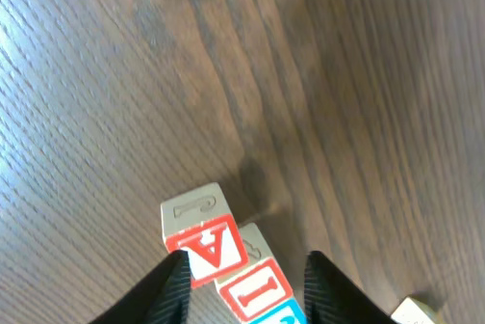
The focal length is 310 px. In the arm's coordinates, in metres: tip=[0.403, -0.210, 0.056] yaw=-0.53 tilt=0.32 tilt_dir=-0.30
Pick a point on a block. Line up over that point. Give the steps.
Block: pixel (198, 226)
Spot straight below the gripper: (202, 177)
Gap right in the image ~ -0.007 m
Gap up in the image ~ -0.009 m
Image right, in the arm's axes = (cos(yaw), sin(yaw)) = (cos(-0.53), sin(-0.53)) = (0.863, -0.506)
Image up, in the arm's axes = (-sin(yaw), cos(yaw)) = (0.506, 0.863)
Move = gap right * image right + gap up * image up = -0.007 * (0.863, -0.506) + (-0.009) * (0.506, 0.863) = (-0.011, -0.004) m
New position = tip + move = (0.403, -0.210) + (-0.011, -0.004) = (0.392, -0.214) m
Distance to move = sqrt((-0.011)**2 + (-0.004)**2) = 0.012 m
Already lined up (within 0.02 m)? 0.012 < 0.02, so yes
